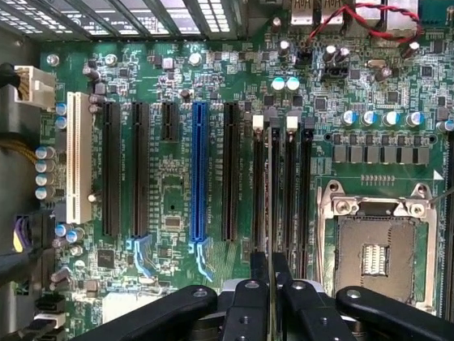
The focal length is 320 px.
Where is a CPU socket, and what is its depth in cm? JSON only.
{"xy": [378, 252], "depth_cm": 20.8}
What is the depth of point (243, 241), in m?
0.216
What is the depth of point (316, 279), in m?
0.210
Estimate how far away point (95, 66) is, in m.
0.218
